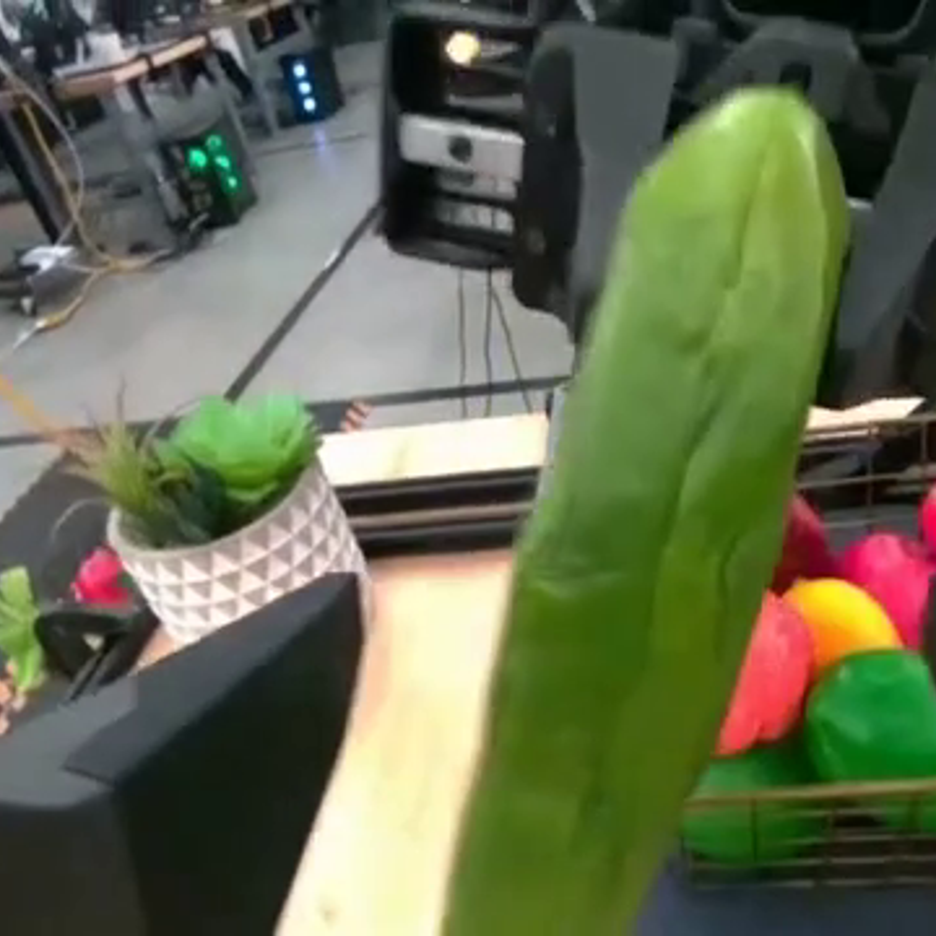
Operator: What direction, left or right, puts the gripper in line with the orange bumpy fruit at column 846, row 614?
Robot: Right
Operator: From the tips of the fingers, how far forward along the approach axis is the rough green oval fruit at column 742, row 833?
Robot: 16.9 cm
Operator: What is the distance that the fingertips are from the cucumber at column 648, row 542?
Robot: 1.3 cm
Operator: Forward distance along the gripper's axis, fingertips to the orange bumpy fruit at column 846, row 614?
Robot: 22.9 cm
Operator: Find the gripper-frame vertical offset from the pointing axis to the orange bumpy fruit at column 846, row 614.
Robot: 12.7 cm down
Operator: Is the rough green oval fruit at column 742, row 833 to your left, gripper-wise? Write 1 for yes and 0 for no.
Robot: 0
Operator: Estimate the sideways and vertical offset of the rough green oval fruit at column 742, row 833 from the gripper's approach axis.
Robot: 6.1 cm right, then 19.2 cm down
